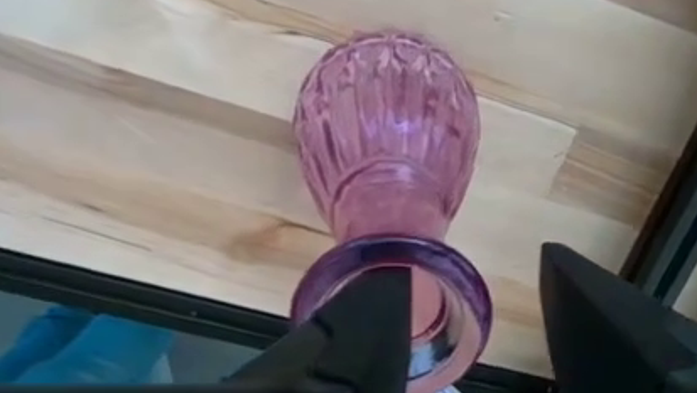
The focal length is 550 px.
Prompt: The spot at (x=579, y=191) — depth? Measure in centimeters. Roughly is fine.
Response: Its depth is about 24 centimeters.

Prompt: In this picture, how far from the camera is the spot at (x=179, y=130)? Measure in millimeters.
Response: Somewhere near 240 millimeters.

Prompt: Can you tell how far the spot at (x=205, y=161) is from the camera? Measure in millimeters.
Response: Roughly 245 millimeters from the viewpoint.

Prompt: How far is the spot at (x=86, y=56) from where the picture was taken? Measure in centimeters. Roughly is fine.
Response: Depth: 23 centimeters.

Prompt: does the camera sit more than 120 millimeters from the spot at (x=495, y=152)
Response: yes

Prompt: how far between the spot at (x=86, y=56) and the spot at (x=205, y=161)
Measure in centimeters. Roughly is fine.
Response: About 6 centimeters apart.

